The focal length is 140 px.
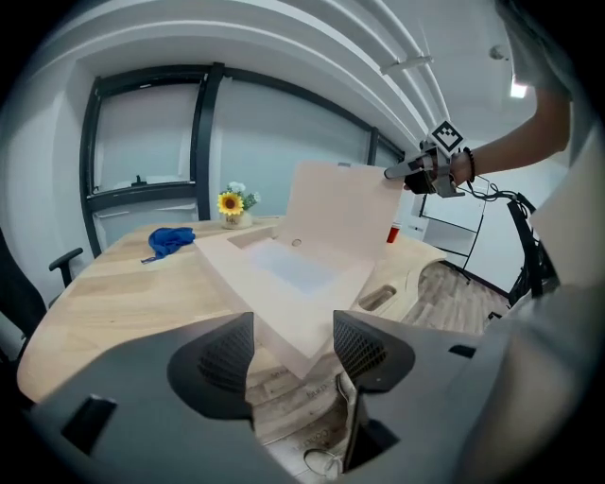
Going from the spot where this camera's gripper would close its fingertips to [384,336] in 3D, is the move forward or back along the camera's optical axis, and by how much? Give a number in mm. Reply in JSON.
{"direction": "back", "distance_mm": 57}

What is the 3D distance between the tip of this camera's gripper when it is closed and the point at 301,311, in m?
0.038

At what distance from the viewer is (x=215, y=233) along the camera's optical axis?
475 mm

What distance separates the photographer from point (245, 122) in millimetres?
789

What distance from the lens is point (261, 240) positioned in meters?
0.390

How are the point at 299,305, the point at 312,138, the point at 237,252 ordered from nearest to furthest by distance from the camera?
the point at 299,305 → the point at 237,252 → the point at 312,138

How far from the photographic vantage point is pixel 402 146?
155.9 centimetres

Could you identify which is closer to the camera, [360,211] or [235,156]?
[360,211]

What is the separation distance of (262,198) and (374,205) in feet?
3.115

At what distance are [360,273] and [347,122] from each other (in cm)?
164.0

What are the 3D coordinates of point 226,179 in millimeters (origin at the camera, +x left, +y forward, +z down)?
(517, 895, -450)

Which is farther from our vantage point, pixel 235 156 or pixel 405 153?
pixel 405 153

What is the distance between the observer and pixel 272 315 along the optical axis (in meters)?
0.134

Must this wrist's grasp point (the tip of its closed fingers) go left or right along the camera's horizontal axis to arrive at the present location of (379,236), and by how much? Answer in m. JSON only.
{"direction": "right", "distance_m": 0.169}

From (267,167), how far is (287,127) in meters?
0.376

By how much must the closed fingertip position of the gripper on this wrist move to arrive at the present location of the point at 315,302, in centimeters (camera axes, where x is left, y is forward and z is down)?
(-1.0, 4.7, 1.6)

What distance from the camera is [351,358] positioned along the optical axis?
0.072m

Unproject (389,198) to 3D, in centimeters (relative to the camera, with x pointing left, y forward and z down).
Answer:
(-20.3, 28.1, -9.8)

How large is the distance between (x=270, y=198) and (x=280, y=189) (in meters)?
0.112

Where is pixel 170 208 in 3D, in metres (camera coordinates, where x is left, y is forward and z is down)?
(0.852, 0.738, -0.226)

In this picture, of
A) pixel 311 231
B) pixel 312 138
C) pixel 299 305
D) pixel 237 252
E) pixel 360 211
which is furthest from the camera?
pixel 312 138

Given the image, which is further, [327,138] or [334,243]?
[327,138]

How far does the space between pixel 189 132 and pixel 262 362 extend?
116.5cm

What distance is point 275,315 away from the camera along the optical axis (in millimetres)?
134

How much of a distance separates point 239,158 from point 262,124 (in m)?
0.311

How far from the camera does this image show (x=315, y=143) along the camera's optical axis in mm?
1107

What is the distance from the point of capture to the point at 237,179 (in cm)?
93.5
